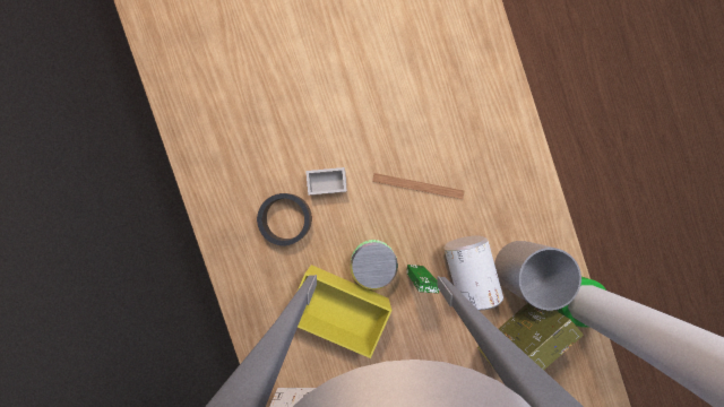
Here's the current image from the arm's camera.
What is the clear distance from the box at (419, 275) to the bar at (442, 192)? approx. 13.8 cm
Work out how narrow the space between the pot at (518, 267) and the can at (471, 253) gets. approx. 1.5 cm
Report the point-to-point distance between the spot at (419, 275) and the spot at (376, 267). approx. 7.7 cm
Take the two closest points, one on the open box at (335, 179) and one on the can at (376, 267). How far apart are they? approx. 9.9 cm
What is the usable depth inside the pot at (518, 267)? approx. 7.2 cm
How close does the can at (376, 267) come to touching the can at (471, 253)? approx. 8.5 cm
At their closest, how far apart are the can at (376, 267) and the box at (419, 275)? approx. 2.2 cm
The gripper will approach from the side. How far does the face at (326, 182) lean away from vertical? approx. 90°
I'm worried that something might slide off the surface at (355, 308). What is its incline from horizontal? approx. 0°
